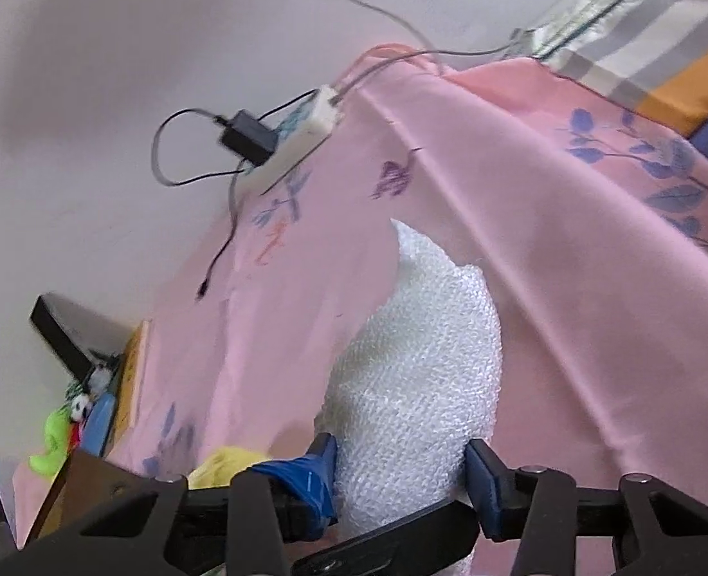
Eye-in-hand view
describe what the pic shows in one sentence A black gripper holds a white textured piece of fabric over a pink sheet with printed leaves, with a power strip and cables by the wall and some small colourful items off to the left.
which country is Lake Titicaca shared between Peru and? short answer Bolivia
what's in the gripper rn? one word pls Cloth
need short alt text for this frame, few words Robot gripper above a pink sheet
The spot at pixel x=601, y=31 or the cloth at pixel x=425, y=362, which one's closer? The cloth at pixel x=425, y=362 is closest.
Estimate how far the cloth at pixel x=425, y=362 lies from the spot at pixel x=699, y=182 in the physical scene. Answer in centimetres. They're about 26.3 cm apart.
